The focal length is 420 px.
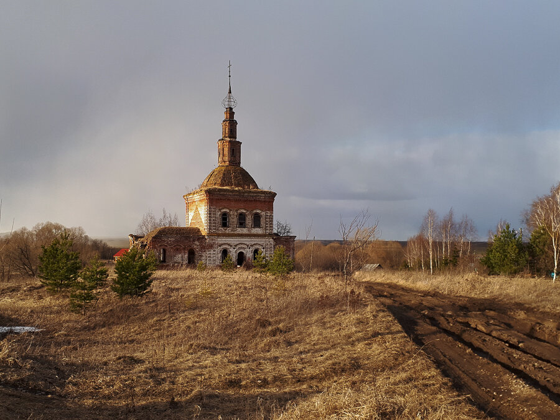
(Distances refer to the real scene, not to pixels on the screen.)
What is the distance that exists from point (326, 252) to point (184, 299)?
38.2 meters

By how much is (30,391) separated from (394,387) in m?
6.07

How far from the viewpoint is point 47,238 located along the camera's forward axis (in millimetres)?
39851

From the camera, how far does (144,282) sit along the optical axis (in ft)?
53.5

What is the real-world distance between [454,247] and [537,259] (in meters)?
14.7

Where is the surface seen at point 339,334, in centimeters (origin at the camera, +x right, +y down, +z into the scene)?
(157, 334, 1150)

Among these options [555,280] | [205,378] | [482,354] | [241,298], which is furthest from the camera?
[555,280]

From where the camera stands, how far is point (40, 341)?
1066cm

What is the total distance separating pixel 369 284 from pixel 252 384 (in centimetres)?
2257

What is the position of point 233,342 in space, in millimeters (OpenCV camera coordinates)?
(-1238, 3458, 10948)

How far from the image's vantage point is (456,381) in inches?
314

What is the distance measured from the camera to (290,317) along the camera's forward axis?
44.8 feet

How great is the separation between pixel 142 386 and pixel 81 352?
3278 millimetres

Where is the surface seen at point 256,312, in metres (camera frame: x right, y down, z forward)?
(-0.81, 3.48, 14.29)

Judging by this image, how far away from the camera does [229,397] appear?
6.99m

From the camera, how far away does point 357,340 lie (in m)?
11.0

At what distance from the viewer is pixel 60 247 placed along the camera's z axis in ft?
56.9

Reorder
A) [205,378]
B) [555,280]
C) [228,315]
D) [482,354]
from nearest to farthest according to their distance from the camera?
[205,378], [482,354], [228,315], [555,280]

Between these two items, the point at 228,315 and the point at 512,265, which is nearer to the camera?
the point at 228,315

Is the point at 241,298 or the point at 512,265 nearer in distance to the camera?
the point at 241,298

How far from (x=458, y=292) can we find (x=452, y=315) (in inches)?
314

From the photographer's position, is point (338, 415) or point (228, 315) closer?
point (338, 415)

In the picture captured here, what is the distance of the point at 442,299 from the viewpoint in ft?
67.6
